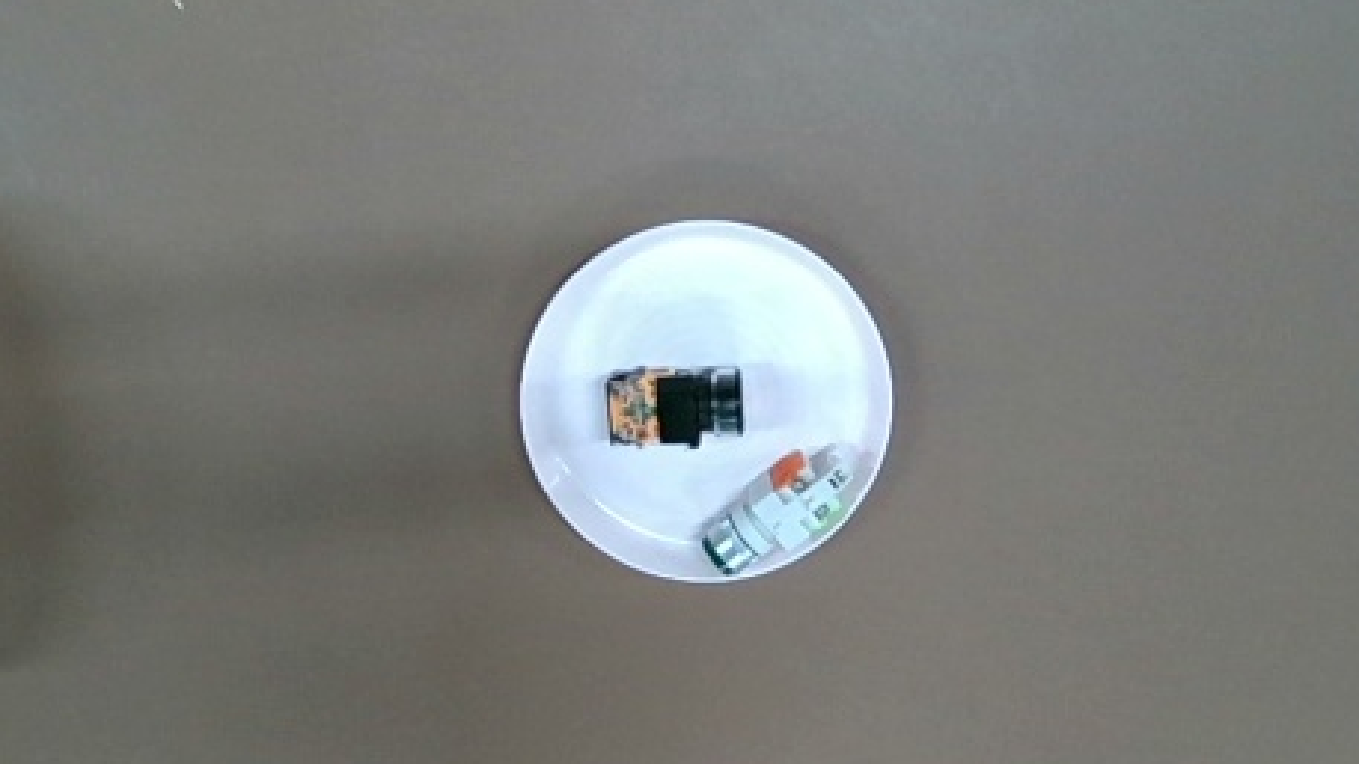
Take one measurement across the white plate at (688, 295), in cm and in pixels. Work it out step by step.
Physical size ≈ 18.5 cm
Edge pixels: (541, 486), (861, 301)
Apparent size = √((861 - 541)² + (486 - 301)²) = 370 px
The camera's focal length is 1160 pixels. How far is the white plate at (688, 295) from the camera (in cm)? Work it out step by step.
Depth = focal length × physical size / apparent size = 1160 × 18.5 / 370 = 58.0 cm
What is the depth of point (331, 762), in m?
0.638
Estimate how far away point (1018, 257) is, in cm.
57.2
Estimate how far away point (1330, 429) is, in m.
0.590
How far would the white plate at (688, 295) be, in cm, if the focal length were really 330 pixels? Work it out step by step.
Depth = focal length × physical size / apparent size = 330 × 18.5 / 370 = 16.5 cm
